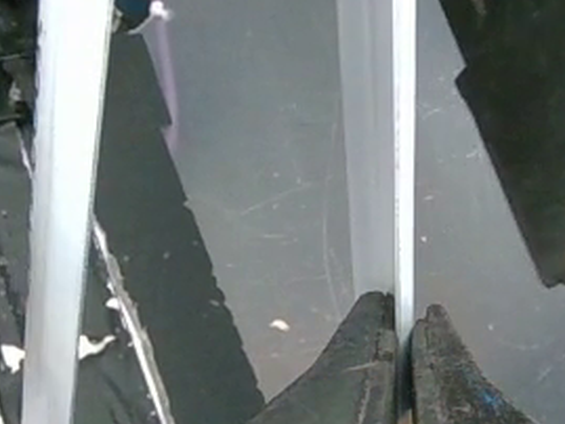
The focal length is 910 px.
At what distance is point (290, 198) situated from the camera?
0.560 meters

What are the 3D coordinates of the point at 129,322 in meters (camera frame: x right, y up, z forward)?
(-0.078, -0.058, 0.494)

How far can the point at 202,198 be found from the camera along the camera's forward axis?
1.772 ft

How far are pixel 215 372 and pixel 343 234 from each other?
121 mm

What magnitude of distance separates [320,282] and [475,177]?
0.495ft

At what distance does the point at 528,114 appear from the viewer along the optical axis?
0.127 meters

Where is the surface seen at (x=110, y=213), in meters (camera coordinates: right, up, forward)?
(-0.092, 0.000, 0.517)

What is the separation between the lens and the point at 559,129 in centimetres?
12.2

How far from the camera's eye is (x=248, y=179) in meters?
0.556

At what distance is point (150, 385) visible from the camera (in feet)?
1.587

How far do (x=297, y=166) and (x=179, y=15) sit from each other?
12.2cm

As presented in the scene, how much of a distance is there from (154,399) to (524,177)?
378mm

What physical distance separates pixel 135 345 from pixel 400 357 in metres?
0.378

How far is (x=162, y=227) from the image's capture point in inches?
20.59

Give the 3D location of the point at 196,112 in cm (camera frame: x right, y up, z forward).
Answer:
(-5.0, 6.1, 56.3)

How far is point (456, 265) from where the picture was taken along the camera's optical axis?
0.583 metres

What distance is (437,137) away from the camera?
24.54 inches
